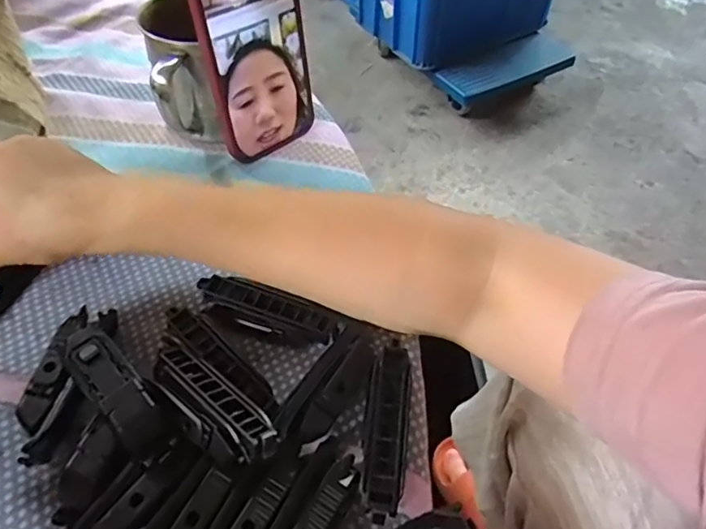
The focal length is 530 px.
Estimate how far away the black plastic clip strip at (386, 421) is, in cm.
25.4
